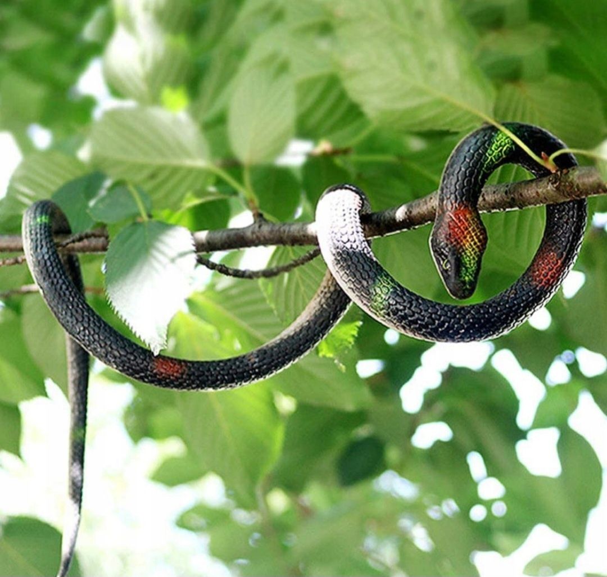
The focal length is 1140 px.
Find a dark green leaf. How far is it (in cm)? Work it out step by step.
Location: (149, 277)
Edges: (153, 351), (154, 221)
Span in the image = √((154 − 153)² + (351 − 221)²) = 130 px
True span ≈ 6.1 cm
Depth = focal length × true span ÷ span in the image = 1140 × 6.1 ÷ 130 = 53.5 cm
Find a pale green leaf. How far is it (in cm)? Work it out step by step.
Location: (263, 327)
Edges: (204, 292), (359, 407)
Span in the image = √((359 − 204)² + (407 − 292)²) = 193 px
True span ≈ 12.4 cm
Depth = focal length × true span ÷ span in the image = 1140 × 12.4 ÷ 193 = 73.2 cm
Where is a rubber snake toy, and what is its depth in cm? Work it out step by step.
Location: (333, 288)
Edges: (69, 360), (583, 212)
Span in the image = √((583 − 69)² + (360 − 212)²) = 535 px
True span ≈ 23.4 cm
Depth = focal length × true span ÷ span in the image = 1140 × 23.4 ÷ 535 = 49.9 cm
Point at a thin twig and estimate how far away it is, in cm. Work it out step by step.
Location: (260, 272)
Edges: (199, 264), (320, 253)
Span in the image = √((320 − 199)² + (264 − 253)²) = 121 px
True span ≈ 6.0 cm
Depth = focal length × true span ÷ span in the image = 1140 × 6.0 ÷ 121 = 56.5 cm
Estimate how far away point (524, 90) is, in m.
0.77
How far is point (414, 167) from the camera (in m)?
0.76
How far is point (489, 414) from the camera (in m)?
1.04
